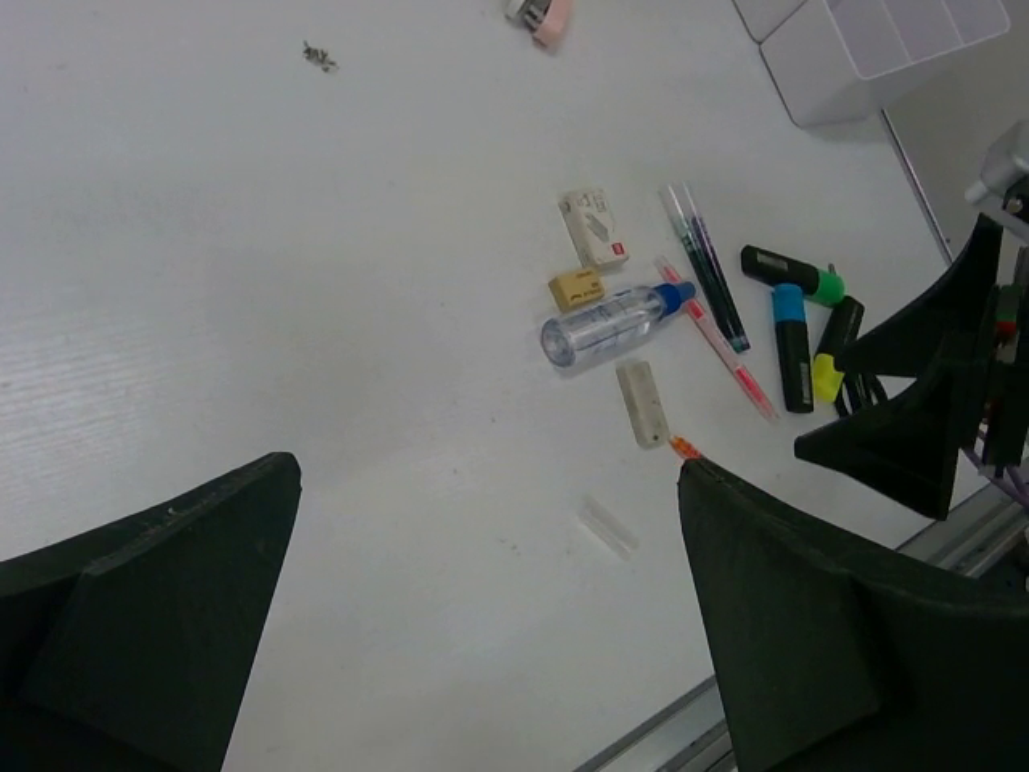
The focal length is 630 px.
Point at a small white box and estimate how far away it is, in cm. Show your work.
Position in the image: (587, 216)
Edges: (578, 191), (608, 267)
Span in pixels = √((608 - 578)² + (267 - 191)²) = 82 px
Real span ≈ 5.7 cm
Distance from the camera = focal length · real span / span in pixels = 630 · 5.7 / 82 = 43.8 cm
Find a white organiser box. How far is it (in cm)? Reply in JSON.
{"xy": [841, 57], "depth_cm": 54.7}
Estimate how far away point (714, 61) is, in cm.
56.8
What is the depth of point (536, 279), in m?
0.409
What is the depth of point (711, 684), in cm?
39.6
